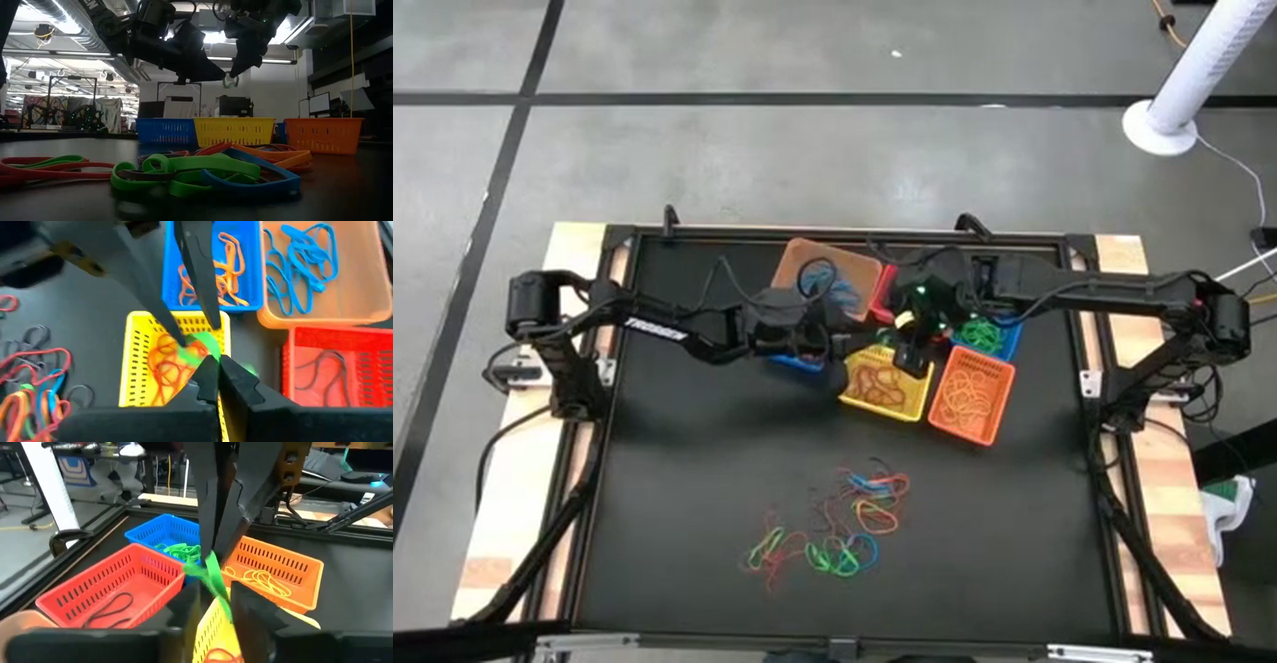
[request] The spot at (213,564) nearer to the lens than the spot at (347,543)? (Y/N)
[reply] Y
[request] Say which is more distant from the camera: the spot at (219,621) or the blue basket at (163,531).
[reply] The farther one is the blue basket at (163,531).
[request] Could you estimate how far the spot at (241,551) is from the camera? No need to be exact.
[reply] 36 cm from the camera.
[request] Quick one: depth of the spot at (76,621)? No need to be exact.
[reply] Close to 26 cm.
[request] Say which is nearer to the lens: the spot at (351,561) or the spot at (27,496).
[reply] The spot at (351,561), by the look of it.
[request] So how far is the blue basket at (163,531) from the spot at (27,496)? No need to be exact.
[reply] I'd say 333 cm.
